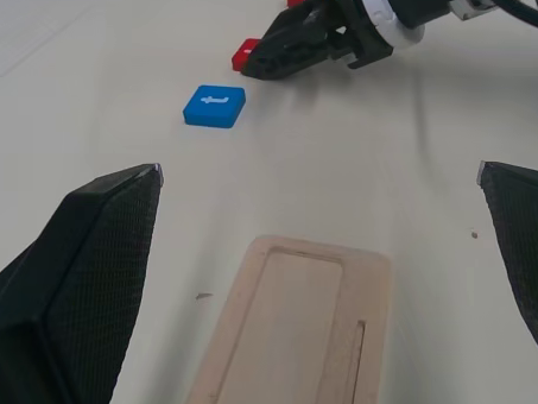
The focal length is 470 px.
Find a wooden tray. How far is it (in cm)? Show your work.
Pixel: (296, 347)
Edge pixels: (216, 326), (381, 345)
Size in the image = sqrt((381 - 216)^2 + (345 - 326)^2) = 166 px
True size: about 6.2 cm
Depth = focal length * true size / size in the image = 470 * 6.2 / 166 = 17.6 cm
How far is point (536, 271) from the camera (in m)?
0.082
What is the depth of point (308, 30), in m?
0.273
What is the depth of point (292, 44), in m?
0.286
